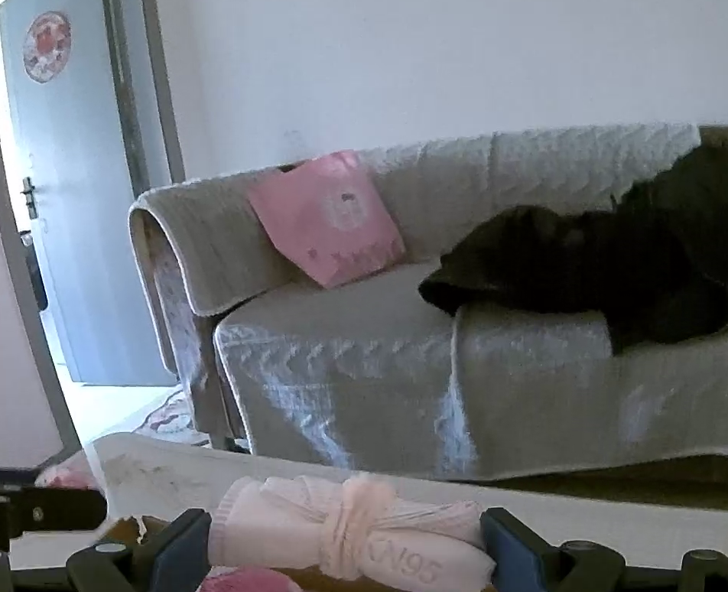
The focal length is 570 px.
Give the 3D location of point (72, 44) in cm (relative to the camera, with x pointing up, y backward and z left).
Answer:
(103.5, -188.1, 111.3)

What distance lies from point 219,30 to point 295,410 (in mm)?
1354

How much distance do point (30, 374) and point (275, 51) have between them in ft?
4.101

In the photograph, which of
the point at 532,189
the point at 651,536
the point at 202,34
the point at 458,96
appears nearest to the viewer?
the point at 651,536

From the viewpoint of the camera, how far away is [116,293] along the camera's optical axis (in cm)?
211.3

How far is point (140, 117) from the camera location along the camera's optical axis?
1.928m

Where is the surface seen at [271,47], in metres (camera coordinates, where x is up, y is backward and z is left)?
(0.834, -1.751, 0.293)

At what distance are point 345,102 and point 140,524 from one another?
61.11 inches

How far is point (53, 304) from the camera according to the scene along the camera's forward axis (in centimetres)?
225.9

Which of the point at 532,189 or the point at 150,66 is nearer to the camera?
the point at 532,189

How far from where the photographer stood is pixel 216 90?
186.8 centimetres

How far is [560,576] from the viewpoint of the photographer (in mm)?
89

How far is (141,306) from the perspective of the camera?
2.084 metres

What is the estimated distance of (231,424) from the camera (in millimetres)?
1389

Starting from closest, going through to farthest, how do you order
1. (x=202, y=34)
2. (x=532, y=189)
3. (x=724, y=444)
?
(x=724, y=444), (x=532, y=189), (x=202, y=34)

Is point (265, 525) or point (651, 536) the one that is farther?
point (651, 536)

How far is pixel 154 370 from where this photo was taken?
2150mm

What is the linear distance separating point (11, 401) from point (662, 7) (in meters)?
2.077

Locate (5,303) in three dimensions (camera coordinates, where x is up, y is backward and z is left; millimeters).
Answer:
(16, -1342, 972)

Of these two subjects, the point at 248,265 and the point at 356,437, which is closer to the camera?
the point at 356,437

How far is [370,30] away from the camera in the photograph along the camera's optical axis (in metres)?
1.617

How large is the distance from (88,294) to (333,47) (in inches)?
54.02

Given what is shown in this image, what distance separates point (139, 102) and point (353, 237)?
106.7 cm
